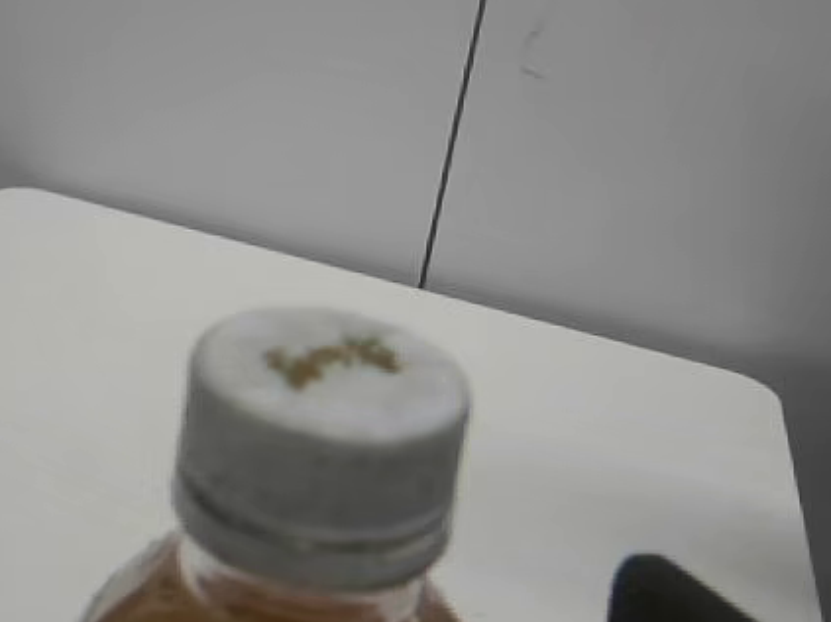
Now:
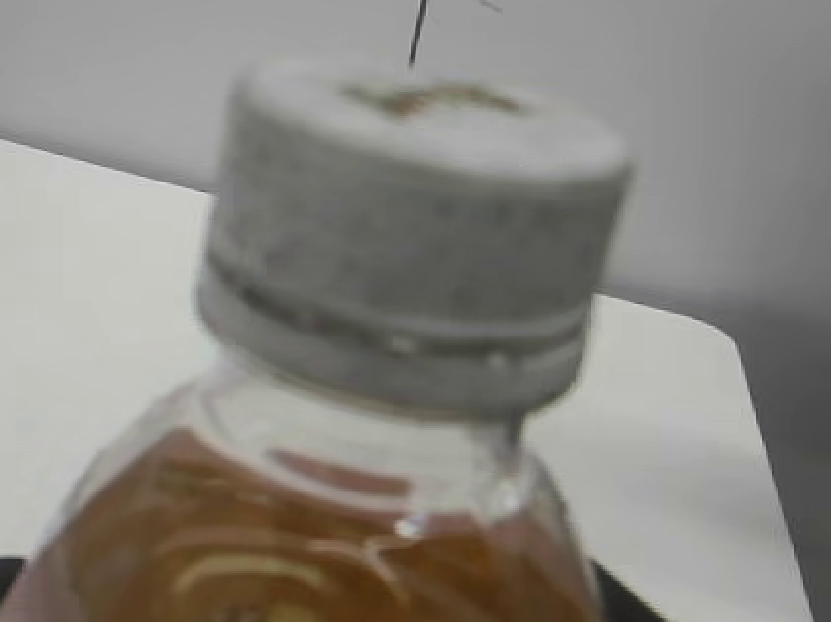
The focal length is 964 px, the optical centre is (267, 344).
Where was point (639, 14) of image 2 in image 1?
[674, 80]
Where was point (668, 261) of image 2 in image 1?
[708, 315]
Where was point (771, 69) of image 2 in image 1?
[804, 132]
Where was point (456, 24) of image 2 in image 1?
[497, 90]
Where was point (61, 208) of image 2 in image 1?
[125, 265]
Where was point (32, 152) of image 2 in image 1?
[98, 208]
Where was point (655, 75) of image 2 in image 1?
[690, 137]
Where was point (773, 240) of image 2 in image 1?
[811, 295]
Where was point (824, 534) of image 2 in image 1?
out of view
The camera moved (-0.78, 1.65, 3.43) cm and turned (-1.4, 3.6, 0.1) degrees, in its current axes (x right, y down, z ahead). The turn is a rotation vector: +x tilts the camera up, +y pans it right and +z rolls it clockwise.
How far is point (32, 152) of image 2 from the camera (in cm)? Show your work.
In image 1: (98, 208)
Lens distortion: small
Corrected for the turn = (98, 208) rotated by (1.4, -3.6, -0.1) degrees = (34, 182)
Disparity in y = 182 - 152 = 30 px
Pixels from centre = 182 - 344 = -162 px
Depth = (focal length * move down - pixels from centre * move ahead) / disparity = (964 * 1.65 - (-162) * 3.43) / 30 = (1590.6 - (-555.66)) / 30 = 2146.26 / 30 = 71.5 cm
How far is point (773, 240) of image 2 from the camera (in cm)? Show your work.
In image 1: (811, 295)
Lens distortion: small
Corrected for the turn = (811, 295) rotated by (1.4, -3.6, -0.1) degrees = (734, 272)
Disparity in x = 734 - 773 = -39 px
Pixels from centre = 734 - 267 = 467 px
Depth = (focal length * move right - pixels from centre * move ahead) / disparity = (964 * (-0.78) - 467 * 3.43) / (-39) = (-751.92 - 1601.81) / (-39) = -2353.73 / (-39) = 60.4 cm
